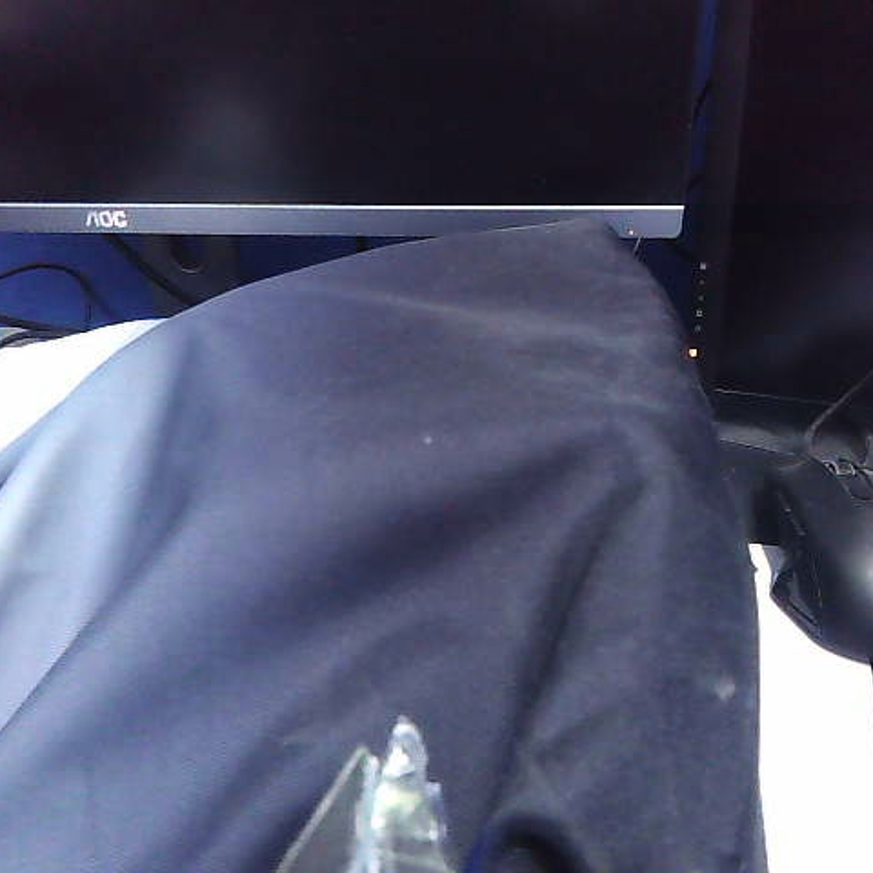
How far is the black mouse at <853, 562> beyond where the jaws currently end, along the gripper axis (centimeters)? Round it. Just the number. 23
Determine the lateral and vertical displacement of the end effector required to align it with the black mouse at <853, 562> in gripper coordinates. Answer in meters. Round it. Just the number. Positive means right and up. [0.19, -0.17]
